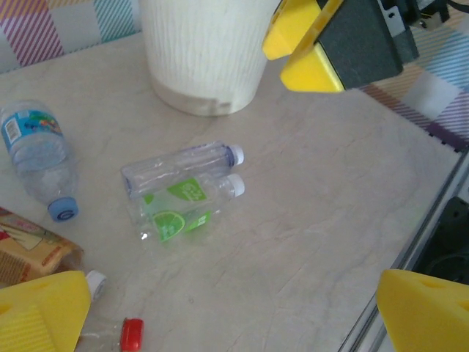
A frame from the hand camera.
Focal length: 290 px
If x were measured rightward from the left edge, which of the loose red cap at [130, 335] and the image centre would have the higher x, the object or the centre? The centre.
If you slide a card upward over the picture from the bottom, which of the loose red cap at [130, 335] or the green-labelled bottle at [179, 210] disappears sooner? The loose red cap.
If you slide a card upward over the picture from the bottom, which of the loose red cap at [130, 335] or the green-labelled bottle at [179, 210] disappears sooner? The loose red cap.
